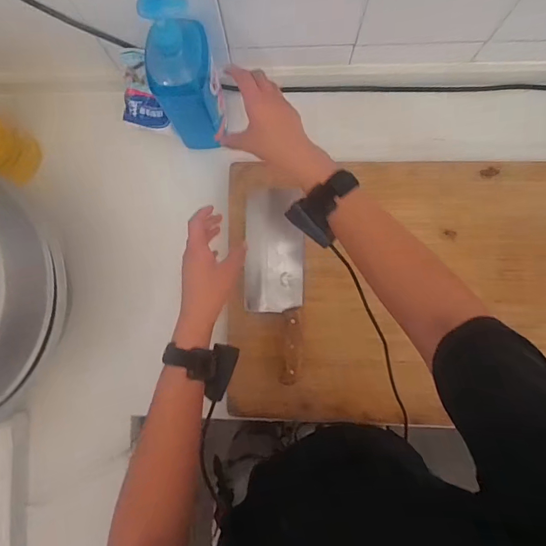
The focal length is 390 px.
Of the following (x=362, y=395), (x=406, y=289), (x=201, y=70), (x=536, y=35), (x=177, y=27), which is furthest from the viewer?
(x=536, y=35)

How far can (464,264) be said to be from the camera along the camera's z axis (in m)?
0.688

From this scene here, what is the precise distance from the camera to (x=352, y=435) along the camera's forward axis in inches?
24.64

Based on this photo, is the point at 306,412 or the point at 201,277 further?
the point at 306,412

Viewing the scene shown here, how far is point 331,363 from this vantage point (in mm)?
656

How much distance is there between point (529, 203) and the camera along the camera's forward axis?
2.416 ft

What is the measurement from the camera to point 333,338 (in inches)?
25.71

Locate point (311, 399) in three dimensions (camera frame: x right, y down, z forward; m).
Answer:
(0.064, 0.212, 0.670)

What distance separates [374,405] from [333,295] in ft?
0.604

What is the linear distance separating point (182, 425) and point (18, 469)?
0.429 meters

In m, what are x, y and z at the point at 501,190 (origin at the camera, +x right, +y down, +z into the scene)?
(0.399, -0.145, 0.706)

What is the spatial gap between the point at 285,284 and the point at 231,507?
1.148 feet

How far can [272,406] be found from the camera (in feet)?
2.225

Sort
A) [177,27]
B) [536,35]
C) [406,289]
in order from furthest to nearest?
[536,35]
[177,27]
[406,289]

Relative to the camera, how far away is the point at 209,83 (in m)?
0.545

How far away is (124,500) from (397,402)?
0.409 m

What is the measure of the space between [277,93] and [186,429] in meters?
0.414

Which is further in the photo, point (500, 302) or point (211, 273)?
point (500, 302)

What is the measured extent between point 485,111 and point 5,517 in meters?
1.229

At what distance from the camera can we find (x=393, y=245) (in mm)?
419

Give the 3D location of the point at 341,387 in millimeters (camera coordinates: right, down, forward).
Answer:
(112, 189, 655)

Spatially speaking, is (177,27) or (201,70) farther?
(201,70)

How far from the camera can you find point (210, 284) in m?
0.496
